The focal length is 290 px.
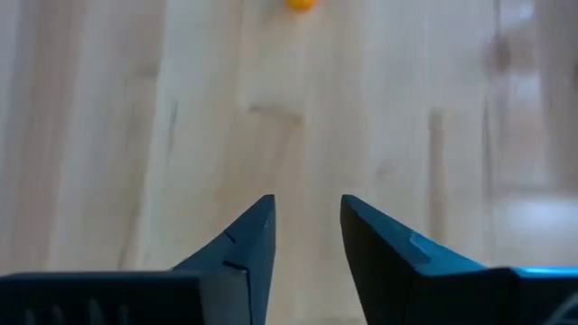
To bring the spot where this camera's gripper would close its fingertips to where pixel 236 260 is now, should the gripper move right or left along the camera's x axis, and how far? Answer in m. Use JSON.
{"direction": "left", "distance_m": 0.021}

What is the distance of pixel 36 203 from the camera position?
0.151 meters

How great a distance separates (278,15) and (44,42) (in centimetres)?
13.1

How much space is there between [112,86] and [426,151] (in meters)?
0.194

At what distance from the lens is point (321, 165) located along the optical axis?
0.592ft

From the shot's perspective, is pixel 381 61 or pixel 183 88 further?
pixel 381 61

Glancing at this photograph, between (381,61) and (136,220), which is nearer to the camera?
(136,220)

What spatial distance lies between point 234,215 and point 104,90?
9.9 cm

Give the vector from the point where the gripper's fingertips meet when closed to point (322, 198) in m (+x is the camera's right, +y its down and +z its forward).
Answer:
(0.010, 0.002, 0.069)

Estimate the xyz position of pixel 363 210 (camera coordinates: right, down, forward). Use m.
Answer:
(0.023, 0.014, 0.091)

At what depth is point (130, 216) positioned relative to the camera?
15.8 cm

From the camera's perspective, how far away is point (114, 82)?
163mm

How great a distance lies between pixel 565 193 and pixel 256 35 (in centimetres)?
24.4

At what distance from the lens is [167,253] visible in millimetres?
160

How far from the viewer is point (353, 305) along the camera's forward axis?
17.6cm

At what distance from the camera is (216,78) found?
0.568 feet

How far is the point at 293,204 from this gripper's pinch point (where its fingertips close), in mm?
67

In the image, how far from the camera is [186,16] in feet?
0.568

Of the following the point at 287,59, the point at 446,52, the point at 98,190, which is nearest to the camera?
the point at 98,190

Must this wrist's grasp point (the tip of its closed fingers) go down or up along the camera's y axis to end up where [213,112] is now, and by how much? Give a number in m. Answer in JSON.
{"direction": "up", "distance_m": 0.048}

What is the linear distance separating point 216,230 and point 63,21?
14.3 centimetres

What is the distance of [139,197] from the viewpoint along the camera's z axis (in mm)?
160

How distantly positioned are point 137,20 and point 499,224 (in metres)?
0.264

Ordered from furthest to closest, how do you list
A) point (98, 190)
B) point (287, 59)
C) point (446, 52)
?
point (446, 52) > point (287, 59) > point (98, 190)

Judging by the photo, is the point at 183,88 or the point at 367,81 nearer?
the point at 183,88

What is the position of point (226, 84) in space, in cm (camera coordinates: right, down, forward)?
(-3.6, -4.7, 17.4)

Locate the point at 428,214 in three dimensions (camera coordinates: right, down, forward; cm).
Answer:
(9.1, 3.3, 19.1)
